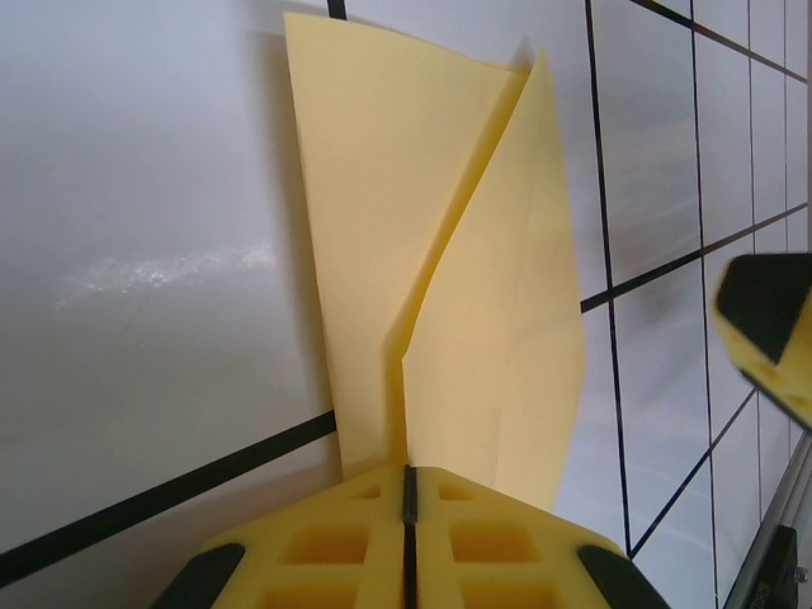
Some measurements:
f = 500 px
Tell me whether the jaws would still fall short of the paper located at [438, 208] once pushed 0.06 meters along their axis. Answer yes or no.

no

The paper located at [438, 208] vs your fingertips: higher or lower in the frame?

higher

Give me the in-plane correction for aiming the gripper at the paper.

0.006 meters right and 0.043 meters up

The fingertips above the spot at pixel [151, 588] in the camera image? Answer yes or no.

yes

